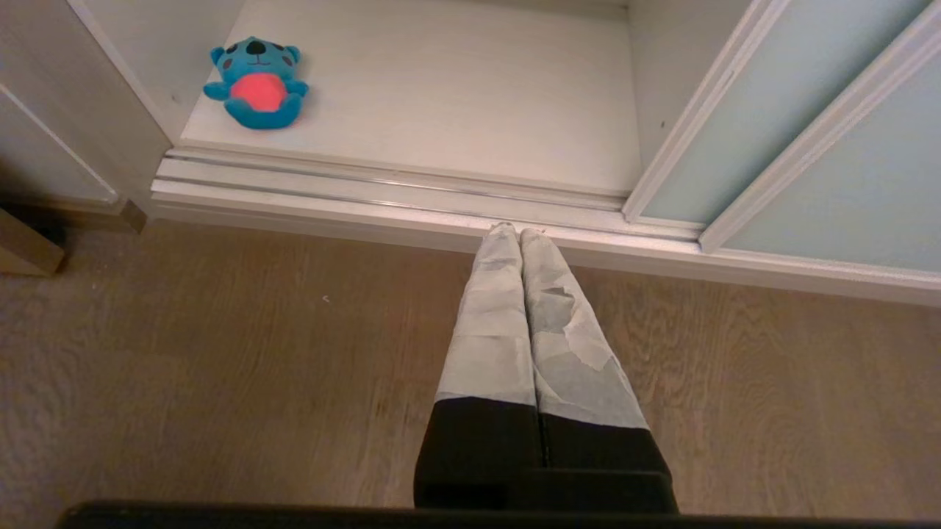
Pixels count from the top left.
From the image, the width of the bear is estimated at 12 cm.
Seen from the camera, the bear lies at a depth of 70 cm.
